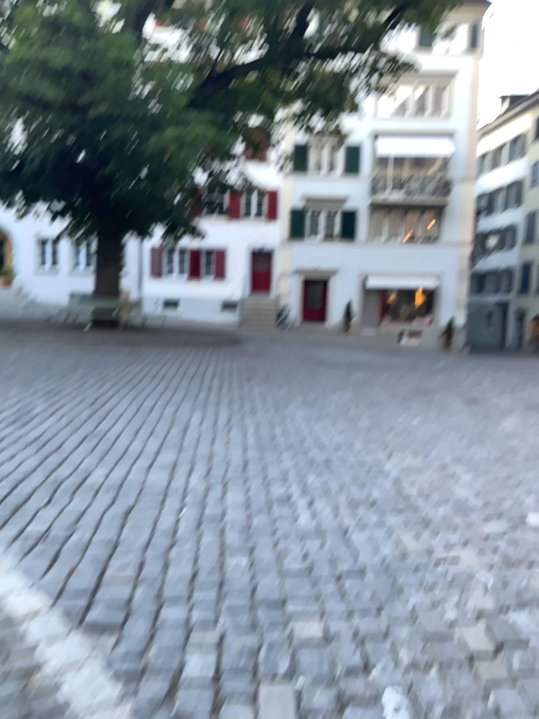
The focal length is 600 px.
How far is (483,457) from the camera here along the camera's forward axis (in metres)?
4.80

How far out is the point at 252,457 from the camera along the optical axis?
181 inches

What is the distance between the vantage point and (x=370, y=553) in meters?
3.05

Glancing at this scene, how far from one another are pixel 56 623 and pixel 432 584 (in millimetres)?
1631

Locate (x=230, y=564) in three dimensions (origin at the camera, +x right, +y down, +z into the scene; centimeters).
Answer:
(-18, 102, 287)

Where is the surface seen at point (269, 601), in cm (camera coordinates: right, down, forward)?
(0, 106, 255)

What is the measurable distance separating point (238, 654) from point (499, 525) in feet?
6.37

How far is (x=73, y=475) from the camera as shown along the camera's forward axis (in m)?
4.03

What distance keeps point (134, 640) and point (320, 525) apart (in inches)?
55.0

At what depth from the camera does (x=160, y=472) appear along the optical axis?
4.17m

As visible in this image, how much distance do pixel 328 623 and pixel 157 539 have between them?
1.09 metres

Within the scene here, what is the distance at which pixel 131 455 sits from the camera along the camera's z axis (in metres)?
4.50

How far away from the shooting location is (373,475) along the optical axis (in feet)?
14.2

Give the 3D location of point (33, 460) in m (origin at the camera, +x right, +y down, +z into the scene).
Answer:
(-1.68, 0.78, 4.29)

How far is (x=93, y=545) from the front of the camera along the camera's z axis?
119 inches

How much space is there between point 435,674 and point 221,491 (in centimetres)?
197

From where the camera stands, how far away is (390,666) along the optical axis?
2.14 meters
